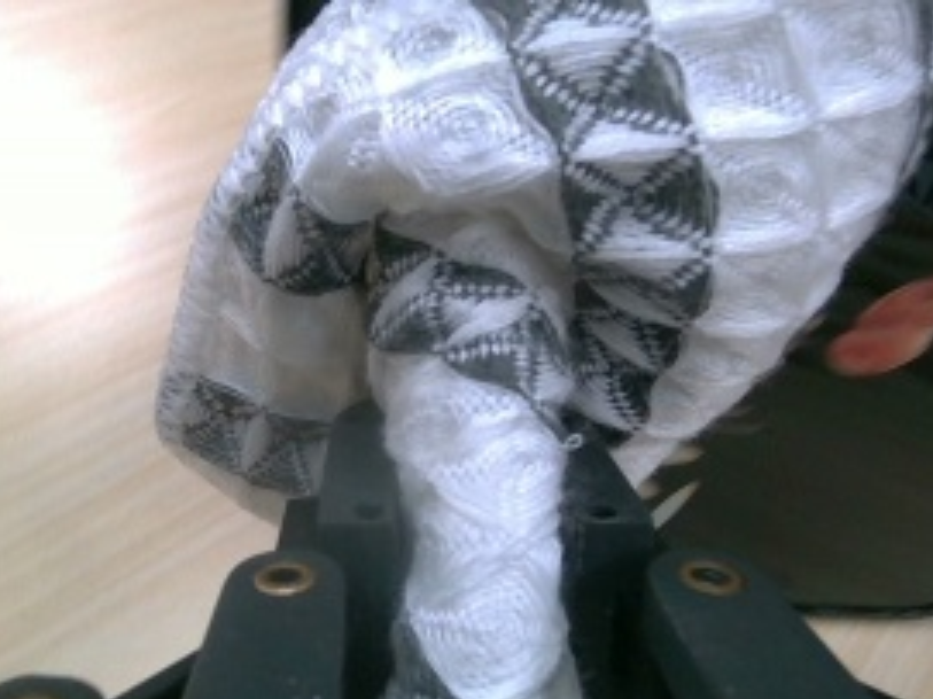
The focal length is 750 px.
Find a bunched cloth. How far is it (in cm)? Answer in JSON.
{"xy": [511, 259], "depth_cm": 7.8}
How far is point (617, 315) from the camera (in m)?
0.082
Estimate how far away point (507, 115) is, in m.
0.069
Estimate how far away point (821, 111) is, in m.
0.066
